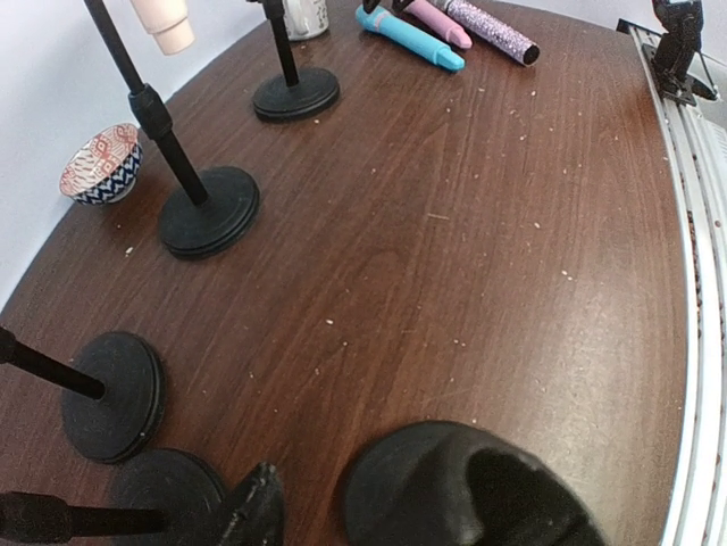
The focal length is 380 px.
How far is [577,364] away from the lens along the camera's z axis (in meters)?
0.248

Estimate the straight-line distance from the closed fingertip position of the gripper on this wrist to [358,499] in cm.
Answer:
14.8

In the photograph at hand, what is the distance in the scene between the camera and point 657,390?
9.02 inches

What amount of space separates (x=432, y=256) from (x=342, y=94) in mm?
263

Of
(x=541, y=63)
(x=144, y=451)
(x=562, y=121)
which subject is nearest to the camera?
(x=144, y=451)

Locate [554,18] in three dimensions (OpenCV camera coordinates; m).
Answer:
(0.345, -0.506, 0.553)

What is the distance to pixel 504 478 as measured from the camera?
211mm

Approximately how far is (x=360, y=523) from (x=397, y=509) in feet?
0.083

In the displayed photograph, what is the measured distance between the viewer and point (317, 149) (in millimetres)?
383

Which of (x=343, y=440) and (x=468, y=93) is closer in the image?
(x=343, y=440)

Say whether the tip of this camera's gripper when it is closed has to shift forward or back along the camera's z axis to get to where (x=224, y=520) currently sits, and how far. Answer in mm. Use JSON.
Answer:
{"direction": "back", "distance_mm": 30}

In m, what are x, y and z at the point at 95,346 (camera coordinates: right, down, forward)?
(-0.242, 0.054, 0.270)

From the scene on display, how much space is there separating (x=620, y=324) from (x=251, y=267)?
308 mm

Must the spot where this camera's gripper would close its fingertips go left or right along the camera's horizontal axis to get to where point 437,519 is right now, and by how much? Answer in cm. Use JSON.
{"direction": "right", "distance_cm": 3.7}

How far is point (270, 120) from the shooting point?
416 mm

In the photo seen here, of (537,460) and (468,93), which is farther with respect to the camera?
(468,93)

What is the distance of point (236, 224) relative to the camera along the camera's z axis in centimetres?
32.4

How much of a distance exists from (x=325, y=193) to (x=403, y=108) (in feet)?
0.507

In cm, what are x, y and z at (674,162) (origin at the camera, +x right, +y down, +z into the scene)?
(35.9, -14.6, 34.4)

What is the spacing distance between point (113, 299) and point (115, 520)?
0.742 ft

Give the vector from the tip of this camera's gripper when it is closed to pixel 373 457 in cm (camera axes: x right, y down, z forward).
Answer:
(-0.2, 5.8, 13.6)

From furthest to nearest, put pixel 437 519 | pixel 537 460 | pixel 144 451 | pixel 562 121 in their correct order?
pixel 562 121
pixel 144 451
pixel 537 460
pixel 437 519

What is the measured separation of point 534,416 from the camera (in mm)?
234

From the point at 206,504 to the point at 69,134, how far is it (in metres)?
0.499

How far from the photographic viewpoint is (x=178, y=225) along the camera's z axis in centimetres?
32.6

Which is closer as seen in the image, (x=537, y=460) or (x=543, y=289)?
(x=537, y=460)

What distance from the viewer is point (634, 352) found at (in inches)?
9.71
